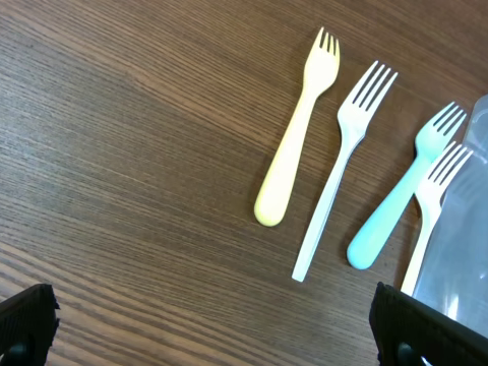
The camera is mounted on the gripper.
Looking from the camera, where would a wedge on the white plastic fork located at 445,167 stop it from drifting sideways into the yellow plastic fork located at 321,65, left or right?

left

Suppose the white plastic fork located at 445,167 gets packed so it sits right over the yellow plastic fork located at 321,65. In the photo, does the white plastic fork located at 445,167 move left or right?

left

